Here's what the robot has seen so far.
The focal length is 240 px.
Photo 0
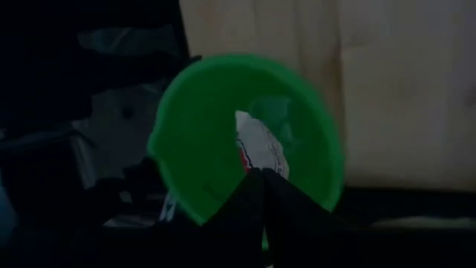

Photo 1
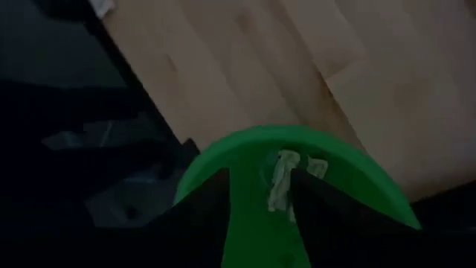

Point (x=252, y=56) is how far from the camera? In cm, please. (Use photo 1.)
27.3
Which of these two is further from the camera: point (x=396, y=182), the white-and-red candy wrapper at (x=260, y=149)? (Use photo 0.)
point (x=396, y=182)
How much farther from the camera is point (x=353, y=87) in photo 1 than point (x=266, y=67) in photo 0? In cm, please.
8.5
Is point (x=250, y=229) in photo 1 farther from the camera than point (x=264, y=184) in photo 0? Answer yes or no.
yes
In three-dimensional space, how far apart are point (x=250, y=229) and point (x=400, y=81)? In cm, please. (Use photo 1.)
21.3
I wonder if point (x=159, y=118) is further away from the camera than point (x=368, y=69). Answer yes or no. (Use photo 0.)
no
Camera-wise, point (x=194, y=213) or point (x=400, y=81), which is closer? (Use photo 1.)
point (x=194, y=213)
